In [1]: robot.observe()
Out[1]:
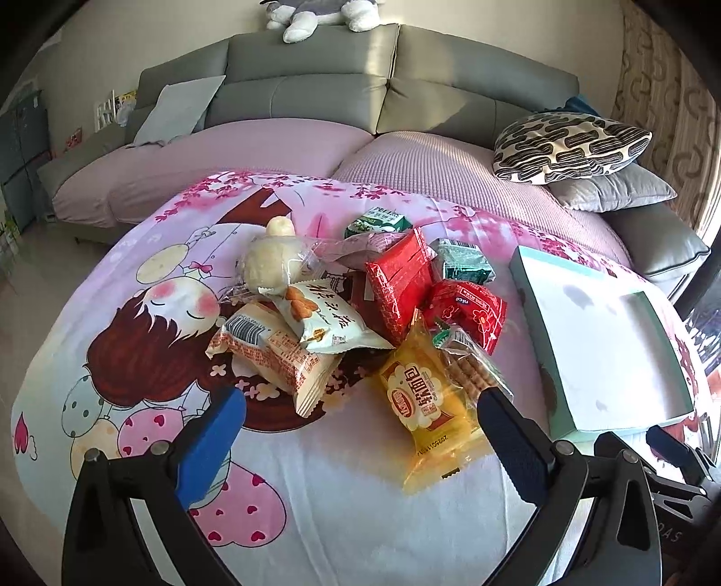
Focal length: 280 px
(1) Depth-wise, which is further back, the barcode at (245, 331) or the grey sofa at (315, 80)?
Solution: The grey sofa
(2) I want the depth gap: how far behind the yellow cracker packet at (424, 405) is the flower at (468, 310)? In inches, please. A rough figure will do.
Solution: 2 in
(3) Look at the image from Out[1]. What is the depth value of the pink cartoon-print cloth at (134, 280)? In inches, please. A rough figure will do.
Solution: 9 in
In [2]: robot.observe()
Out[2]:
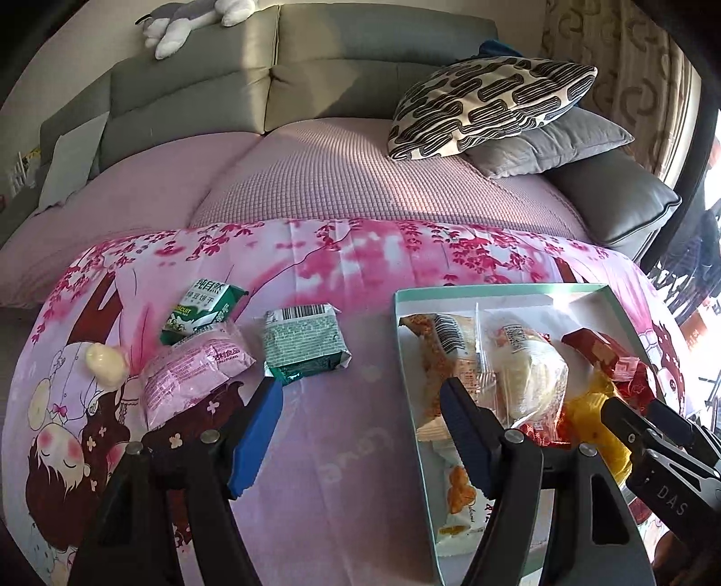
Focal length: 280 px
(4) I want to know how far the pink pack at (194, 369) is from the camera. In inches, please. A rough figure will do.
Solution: 7 in
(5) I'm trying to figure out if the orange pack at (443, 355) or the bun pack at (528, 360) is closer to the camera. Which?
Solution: The bun pack
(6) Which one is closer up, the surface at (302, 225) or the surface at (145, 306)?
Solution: The surface at (145, 306)
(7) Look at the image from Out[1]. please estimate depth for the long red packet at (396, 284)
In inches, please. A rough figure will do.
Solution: 8 in
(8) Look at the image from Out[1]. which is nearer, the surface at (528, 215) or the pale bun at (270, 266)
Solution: The pale bun at (270, 266)
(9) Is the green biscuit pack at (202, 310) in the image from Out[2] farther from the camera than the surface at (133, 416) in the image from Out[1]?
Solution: Yep
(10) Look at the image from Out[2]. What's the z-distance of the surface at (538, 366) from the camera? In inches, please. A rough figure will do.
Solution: 5 in
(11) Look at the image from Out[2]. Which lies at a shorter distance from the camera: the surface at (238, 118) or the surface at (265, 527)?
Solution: The surface at (265, 527)
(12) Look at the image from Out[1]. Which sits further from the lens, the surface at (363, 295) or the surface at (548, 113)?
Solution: The surface at (548, 113)
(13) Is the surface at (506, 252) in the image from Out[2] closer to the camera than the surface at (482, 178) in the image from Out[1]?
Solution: Yep
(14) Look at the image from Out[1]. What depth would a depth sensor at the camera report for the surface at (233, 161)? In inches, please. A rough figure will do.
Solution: 21 in
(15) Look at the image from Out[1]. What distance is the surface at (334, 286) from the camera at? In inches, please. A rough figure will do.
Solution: 10 in
